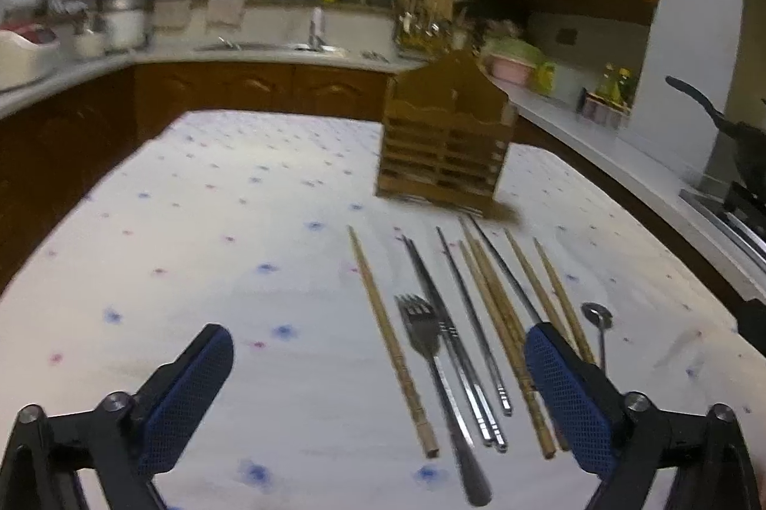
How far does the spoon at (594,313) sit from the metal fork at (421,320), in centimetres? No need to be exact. 17
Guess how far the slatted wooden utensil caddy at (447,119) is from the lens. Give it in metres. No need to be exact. 0.38
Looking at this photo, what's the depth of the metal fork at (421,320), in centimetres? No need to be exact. 26
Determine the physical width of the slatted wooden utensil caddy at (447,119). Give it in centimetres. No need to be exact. 14
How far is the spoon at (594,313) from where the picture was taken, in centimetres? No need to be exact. 29
